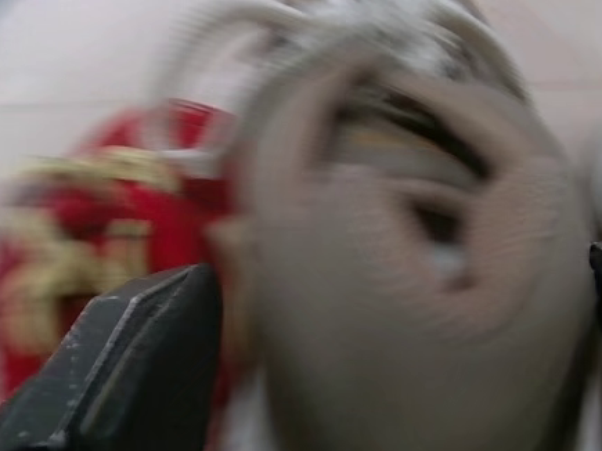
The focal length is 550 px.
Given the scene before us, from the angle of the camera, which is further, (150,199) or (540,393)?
(150,199)

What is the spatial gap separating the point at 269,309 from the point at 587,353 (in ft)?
0.161

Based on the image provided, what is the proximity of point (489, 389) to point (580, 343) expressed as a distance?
21mm

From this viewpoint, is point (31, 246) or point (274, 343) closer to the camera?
point (274, 343)

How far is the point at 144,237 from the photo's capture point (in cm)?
12.6

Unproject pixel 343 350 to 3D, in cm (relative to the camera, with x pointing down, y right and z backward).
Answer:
(1.6, 0.6, -7.1)

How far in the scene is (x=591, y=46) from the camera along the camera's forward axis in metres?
0.261

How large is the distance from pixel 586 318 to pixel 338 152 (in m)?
0.049

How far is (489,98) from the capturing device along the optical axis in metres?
0.099

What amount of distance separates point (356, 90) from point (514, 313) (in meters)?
0.053

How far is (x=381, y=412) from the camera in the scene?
6.8cm

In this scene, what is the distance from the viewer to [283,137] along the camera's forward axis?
94mm

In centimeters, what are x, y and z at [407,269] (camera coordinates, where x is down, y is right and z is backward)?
(0.6, 1.4, -7.1)

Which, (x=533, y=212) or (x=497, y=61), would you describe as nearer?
(x=533, y=212)

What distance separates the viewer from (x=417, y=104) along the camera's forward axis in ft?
0.337

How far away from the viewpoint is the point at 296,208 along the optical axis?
8.2 centimetres

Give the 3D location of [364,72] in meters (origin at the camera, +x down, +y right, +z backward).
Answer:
(-0.030, 0.012, -0.105)

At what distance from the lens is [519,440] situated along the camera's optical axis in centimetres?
7.0

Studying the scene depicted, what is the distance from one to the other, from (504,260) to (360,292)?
0.86 inches

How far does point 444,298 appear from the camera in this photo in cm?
7.0

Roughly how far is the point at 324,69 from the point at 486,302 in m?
0.056
